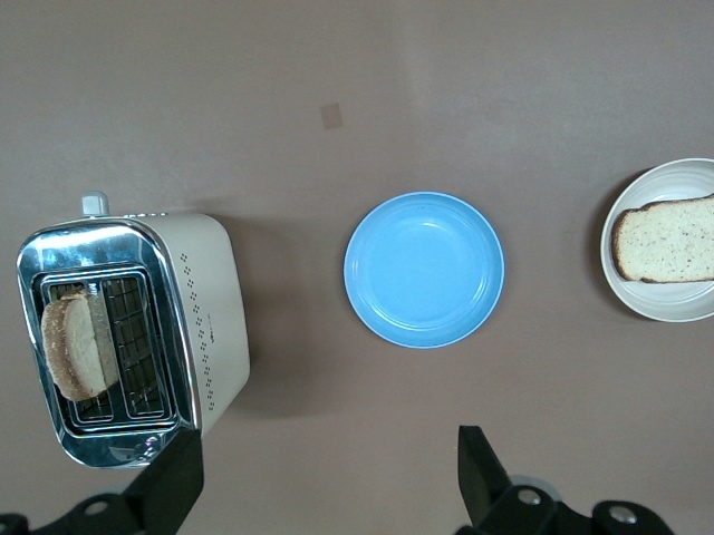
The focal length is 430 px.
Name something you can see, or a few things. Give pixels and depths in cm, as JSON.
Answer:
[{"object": "blue plate", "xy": [423, 270], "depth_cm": 55.6}, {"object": "beige plate", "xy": [669, 301], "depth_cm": 54.2}, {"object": "toaster", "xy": [213, 323], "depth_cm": 46.9}]

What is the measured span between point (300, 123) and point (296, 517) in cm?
55.9

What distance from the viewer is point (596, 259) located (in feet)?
1.804

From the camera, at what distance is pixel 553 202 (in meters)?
0.541

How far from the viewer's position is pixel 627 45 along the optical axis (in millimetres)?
508

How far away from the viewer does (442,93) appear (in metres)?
0.528

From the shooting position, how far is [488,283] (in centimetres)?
54.9

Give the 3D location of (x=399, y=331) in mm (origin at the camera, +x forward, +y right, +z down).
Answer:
(566, 52, 78)

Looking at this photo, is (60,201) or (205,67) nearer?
(205,67)

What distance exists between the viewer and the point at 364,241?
54.8 centimetres

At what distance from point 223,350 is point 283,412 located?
168 millimetres

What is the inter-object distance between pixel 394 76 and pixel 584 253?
0.327 metres

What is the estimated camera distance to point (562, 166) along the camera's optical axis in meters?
0.534

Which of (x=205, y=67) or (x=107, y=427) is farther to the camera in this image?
(x=205, y=67)

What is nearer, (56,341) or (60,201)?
(56,341)

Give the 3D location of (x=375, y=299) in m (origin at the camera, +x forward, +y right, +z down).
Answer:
(0.563, 0.019, 0.035)

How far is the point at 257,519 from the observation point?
25.16 inches

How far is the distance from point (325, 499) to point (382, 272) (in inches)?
13.72
